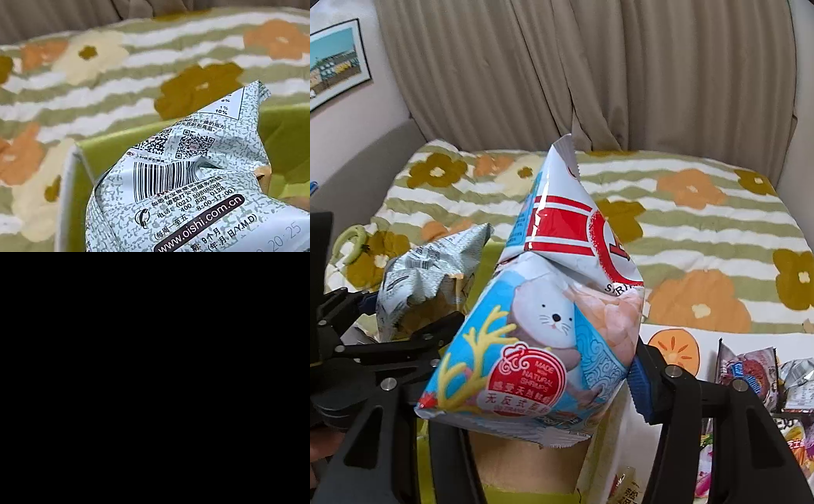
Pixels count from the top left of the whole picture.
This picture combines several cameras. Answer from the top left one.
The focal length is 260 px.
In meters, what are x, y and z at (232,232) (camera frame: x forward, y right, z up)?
(0.065, 0.021, -0.029)

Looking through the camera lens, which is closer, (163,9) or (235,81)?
(235,81)

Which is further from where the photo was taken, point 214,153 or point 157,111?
point 157,111

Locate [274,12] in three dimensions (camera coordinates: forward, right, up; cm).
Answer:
(106.3, 53.4, 55.8)

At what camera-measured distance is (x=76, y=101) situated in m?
0.81

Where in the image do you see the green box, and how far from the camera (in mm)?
(296, 137), 231 mm

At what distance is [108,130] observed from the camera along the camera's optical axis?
0.69 metres

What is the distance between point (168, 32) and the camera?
101.0 cm

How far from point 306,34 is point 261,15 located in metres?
0.22

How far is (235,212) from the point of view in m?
0.07

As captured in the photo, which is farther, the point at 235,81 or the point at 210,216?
the point at 235,81

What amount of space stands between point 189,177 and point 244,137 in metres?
0.03

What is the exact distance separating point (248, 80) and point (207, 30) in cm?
35.0

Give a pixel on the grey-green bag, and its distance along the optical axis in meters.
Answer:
[190, 214], 0.073 meters

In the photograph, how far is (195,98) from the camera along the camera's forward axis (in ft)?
2.39

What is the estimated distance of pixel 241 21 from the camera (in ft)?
3.32

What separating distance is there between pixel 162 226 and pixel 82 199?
131mm

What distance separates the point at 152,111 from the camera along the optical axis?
0.72 meters

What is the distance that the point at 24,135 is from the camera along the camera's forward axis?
73.1 cm
